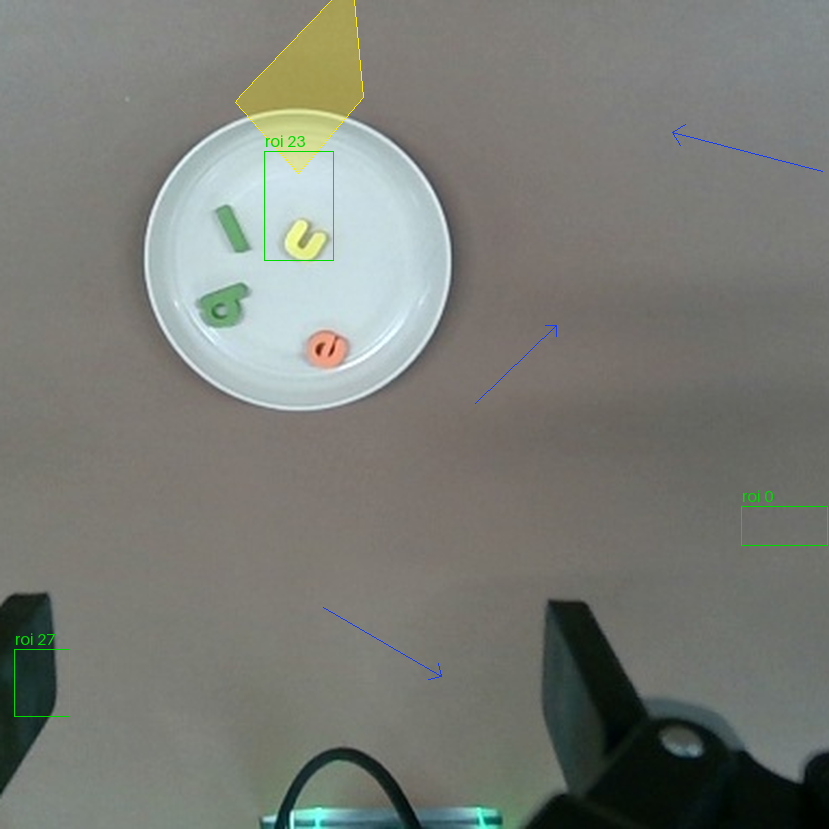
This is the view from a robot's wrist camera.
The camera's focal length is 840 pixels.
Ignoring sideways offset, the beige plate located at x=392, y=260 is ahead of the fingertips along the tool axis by 40.7 centimetres.
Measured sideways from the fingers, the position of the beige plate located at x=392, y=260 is 3.5 centimetres to the right.
